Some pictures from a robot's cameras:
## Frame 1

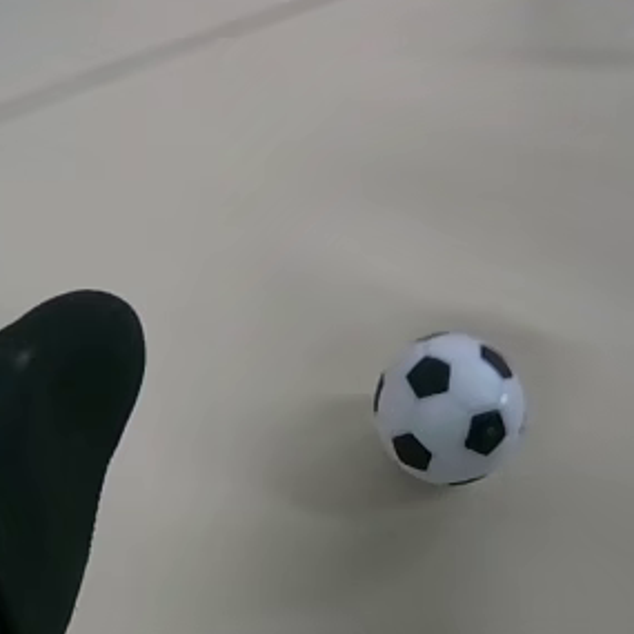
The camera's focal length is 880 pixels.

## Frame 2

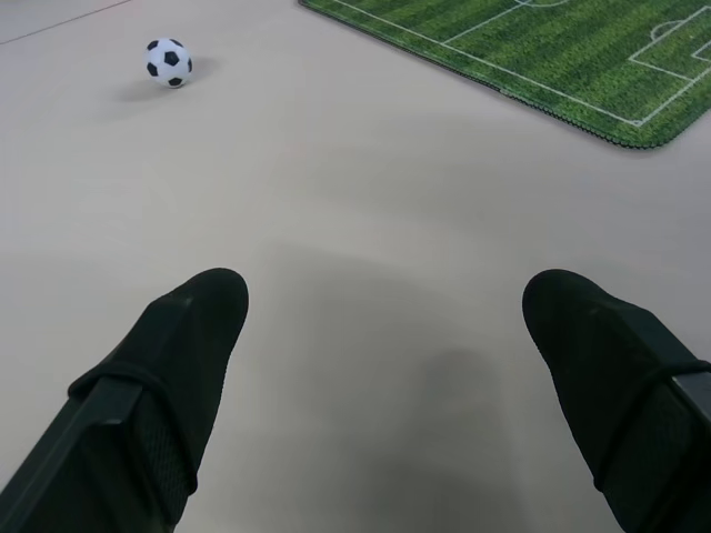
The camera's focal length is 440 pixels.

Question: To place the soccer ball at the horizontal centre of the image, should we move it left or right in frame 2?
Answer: Right

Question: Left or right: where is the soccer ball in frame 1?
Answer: Right

